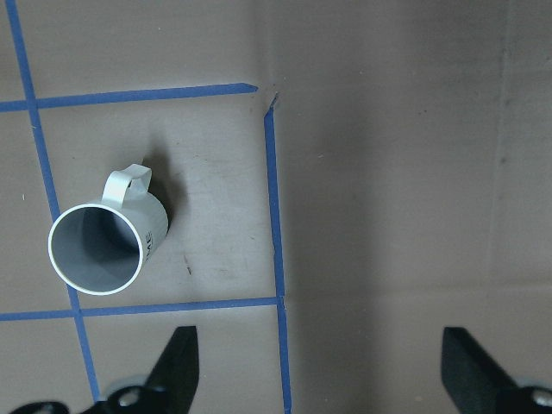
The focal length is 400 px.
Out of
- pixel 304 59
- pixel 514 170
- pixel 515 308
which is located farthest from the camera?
pixel 515 308

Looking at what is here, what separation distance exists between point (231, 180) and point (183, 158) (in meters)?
0.056

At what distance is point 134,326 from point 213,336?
0.094m

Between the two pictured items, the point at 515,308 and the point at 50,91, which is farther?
the point at 515,308

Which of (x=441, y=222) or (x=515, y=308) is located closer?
(x=441, y=222)

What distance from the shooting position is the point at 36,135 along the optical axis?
41.7cm

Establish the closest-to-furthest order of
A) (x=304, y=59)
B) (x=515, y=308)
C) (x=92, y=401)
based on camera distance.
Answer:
(x=304, y=59) < (x=515, y=308) < (x=92, y=401)

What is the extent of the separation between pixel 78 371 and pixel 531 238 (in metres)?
0.558

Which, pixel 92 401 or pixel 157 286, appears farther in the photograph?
pixel 92 401

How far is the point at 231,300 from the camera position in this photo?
46.8 cm

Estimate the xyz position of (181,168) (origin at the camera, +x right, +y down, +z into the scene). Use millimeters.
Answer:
(-108, -40, 428)

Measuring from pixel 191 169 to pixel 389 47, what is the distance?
0.235 m

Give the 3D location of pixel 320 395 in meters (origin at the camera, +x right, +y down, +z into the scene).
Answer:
(0.046, 0.236, 0.503)

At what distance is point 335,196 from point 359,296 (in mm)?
123

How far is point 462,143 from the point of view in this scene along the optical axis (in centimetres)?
42.1

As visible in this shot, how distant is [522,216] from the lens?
44.3 centimetres

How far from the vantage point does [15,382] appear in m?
0.498

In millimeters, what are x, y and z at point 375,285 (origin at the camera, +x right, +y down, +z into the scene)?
(106, 90, 464)

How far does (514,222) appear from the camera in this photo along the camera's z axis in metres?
0.444

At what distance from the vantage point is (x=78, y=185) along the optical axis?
433mm

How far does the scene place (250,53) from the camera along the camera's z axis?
39.7cm

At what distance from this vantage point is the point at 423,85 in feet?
1.330

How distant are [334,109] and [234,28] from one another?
0.414ft
